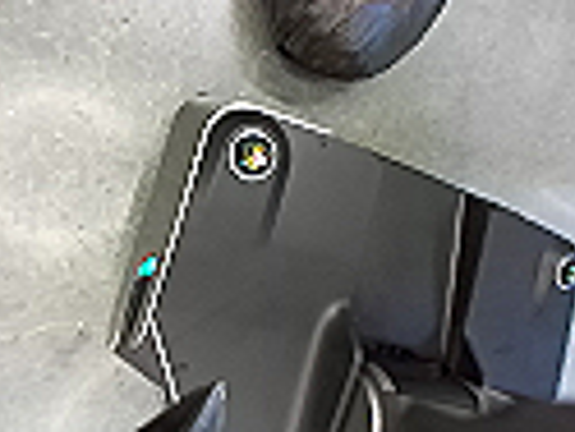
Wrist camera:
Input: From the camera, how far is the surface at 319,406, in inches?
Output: Roughly 18.7 in.
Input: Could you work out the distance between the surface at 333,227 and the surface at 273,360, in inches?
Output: Roughly 6.6 in.
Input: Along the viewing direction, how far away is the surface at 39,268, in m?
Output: The depth is 0.670 m.
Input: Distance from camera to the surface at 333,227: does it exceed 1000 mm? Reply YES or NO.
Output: NO
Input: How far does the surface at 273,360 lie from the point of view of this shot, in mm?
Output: I'd estimate 468 mm.
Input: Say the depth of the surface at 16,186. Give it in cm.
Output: Somewhere near 64.6 cm.
